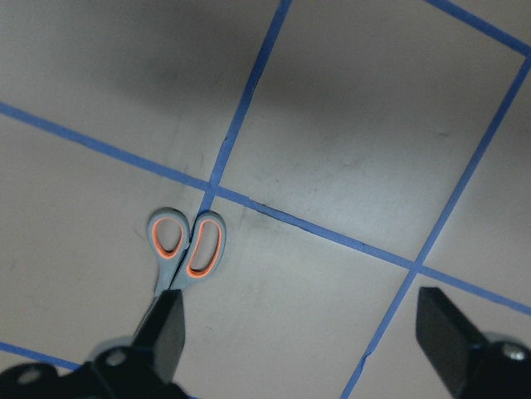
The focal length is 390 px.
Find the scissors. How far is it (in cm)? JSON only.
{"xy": [177, 273], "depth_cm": 42.1}
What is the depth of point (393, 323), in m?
0.453
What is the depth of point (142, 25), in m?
0.354
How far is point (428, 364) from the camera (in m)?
0.472
